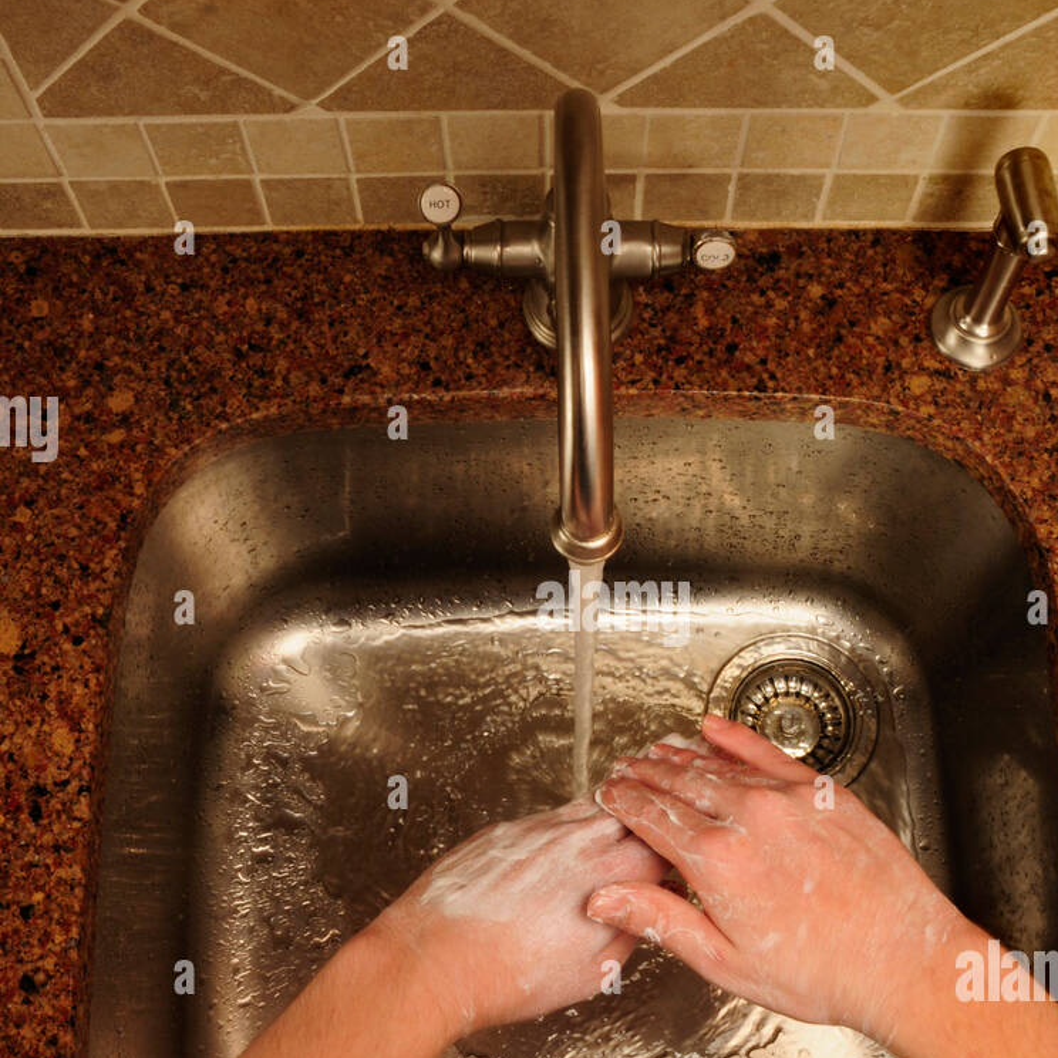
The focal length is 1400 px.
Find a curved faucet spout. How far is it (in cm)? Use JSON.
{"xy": [582, 336], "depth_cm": 63.5}
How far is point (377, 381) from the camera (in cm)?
86.1
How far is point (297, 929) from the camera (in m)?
0.897
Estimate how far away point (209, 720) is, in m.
0.939
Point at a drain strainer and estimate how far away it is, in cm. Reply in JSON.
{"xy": [801, 701], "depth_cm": 97.1}
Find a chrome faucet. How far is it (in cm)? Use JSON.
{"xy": [576, 302], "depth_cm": 63.3}
